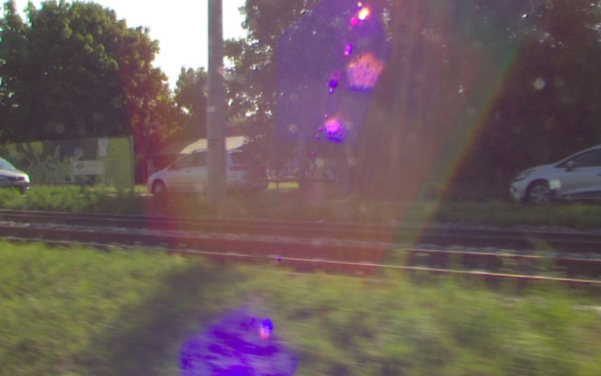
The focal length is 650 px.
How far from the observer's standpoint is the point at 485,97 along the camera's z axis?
18.4 meters

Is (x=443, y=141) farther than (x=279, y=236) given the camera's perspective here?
Yes

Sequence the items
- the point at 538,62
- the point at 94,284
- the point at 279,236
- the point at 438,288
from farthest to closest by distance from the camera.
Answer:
1. the point at 538,62
2. the point at 279,236
3. the point at 94,284
4. the point at 438,288

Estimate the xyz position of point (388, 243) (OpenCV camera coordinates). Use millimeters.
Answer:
(1158, 700, 8567)

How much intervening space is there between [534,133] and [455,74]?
2.85m

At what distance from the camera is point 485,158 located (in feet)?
63.9

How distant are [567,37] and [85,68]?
41.8 meters

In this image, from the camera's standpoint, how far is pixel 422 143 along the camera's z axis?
65.0 ft

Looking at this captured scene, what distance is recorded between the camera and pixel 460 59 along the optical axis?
1892cm

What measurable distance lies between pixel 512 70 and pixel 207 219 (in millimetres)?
10666

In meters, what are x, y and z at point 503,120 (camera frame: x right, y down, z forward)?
(5.73, -1.82, 18.41)

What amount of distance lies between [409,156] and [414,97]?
1.92 m

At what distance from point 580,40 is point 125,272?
15.8 meters

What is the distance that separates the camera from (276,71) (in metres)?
25.7

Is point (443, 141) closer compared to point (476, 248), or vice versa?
point (476, 248)

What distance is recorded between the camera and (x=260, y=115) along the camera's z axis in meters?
29.7

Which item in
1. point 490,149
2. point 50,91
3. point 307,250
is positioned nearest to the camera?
point 307,250

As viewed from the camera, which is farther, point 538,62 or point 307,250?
point 538,62

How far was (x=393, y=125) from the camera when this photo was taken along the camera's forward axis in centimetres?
1948

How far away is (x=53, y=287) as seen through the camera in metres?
5.30

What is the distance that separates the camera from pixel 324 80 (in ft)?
69.9

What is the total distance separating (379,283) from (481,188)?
15176mm

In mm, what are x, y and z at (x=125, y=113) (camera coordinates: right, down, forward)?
(-15649, -6319, 57860)
